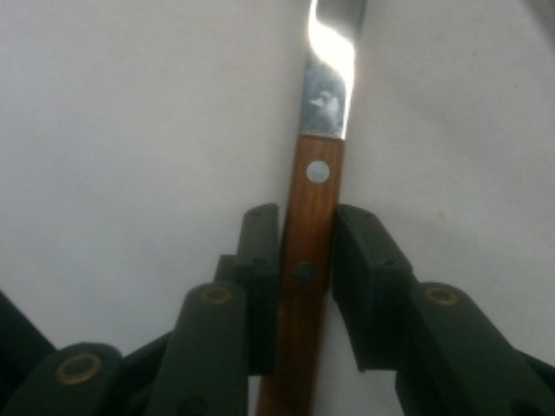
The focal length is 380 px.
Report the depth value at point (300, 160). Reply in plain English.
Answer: I'd say 9.5 centimeters.
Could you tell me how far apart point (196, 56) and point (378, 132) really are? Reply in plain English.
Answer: I'd say 6.2 centimeters.
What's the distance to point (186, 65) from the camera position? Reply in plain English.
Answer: The depth is 11.9 centimeters.
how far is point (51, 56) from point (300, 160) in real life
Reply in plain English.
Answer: Roughly 9.3 centimeters in a straight line.
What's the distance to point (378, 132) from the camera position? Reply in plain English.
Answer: Depth: 11.5 centimeters.
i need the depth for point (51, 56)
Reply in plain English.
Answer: 12.1 centimeters.
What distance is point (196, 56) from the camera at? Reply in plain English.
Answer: 11.9 centimeters, roughly.
